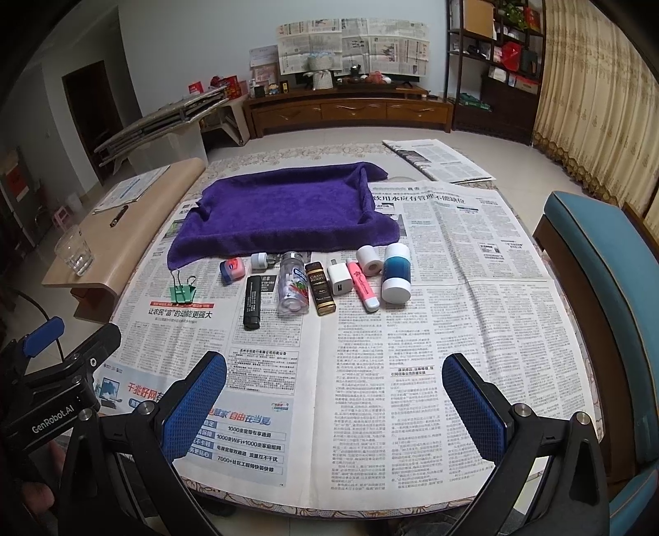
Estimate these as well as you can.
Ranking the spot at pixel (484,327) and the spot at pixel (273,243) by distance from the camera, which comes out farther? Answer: The spot at pixel (273,243).
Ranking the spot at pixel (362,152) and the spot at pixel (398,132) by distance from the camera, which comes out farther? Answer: The spot at pixel (398,132).
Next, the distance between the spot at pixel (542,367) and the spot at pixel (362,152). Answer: Approx. 62.2 cm.
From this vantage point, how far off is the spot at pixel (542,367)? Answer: Approx. 23.0 cm.
